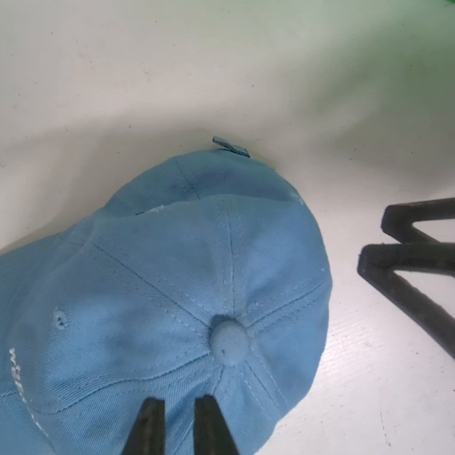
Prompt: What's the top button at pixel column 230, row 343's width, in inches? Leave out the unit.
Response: 0.7

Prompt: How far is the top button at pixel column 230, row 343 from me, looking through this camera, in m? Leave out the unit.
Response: 0.135

